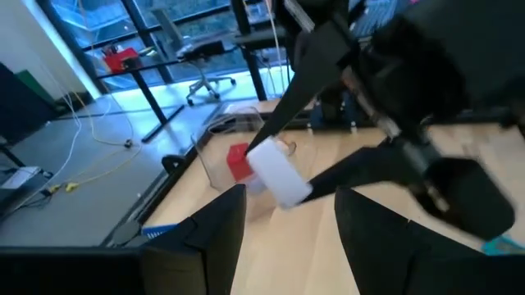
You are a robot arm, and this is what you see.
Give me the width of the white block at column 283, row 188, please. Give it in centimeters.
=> About 1.9 cm
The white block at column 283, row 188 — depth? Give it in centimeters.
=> About 14.4 cm
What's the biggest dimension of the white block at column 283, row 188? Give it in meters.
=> About 0.038 m
